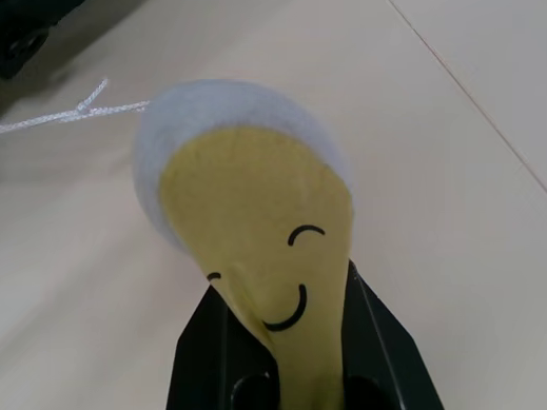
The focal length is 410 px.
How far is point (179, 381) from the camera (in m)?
0.062
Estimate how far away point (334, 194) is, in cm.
6.9
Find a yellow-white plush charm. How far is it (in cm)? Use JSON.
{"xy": [240, 174], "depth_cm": 6.9}
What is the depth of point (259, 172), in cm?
6.8
